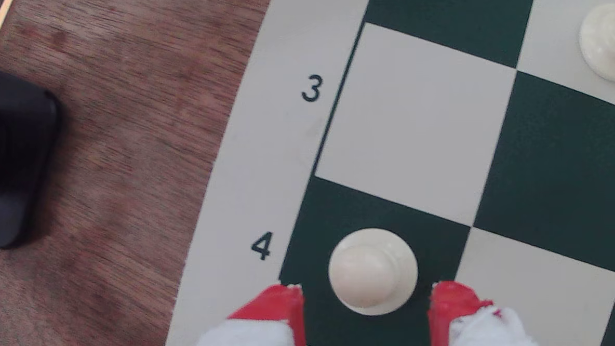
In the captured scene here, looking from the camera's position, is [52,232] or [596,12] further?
[52,232]

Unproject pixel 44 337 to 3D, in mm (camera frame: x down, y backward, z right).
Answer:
(45, -155, -74)

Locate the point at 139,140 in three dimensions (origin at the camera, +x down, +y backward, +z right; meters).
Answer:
(-0.008, -0.155, -0.042)

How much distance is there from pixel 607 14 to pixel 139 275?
128 millimetres

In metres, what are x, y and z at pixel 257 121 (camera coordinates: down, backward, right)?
(-0.012, -0.149, -0.012)

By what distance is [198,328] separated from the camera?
0.146 metres

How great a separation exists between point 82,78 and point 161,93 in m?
0.026

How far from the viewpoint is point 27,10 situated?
168 mm

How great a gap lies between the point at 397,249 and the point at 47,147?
94mm

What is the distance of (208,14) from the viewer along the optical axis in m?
0.155

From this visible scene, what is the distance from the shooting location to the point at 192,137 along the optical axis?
0.152 metres

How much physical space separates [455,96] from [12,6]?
13.4 cm

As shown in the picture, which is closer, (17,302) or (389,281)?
(389,281)

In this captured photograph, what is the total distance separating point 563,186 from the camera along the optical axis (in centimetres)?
13.4

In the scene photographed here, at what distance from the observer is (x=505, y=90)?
0.139 meters

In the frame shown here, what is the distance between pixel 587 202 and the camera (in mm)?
133

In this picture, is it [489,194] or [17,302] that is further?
[17,302]

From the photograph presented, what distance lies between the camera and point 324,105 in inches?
5.75

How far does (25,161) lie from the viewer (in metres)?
0.156

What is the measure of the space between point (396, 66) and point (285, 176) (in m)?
0.036

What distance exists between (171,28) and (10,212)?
6.6cm
